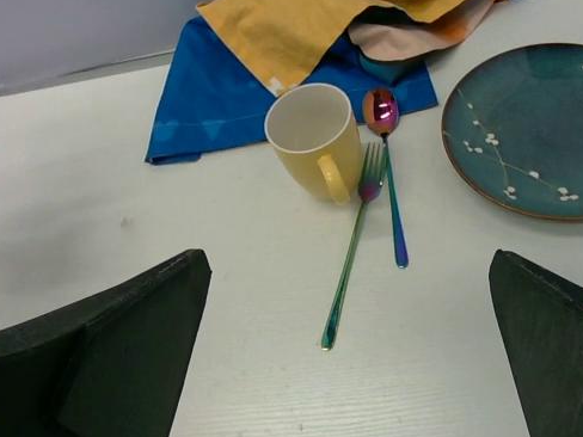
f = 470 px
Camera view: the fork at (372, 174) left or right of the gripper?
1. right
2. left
1
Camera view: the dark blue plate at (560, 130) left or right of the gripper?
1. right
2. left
1
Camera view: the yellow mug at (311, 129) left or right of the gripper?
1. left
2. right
1
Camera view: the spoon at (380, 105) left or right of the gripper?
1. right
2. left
1
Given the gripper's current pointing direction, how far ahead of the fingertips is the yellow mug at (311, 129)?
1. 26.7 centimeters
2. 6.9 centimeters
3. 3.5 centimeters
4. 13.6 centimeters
1
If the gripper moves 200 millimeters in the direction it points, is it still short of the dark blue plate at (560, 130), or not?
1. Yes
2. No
1
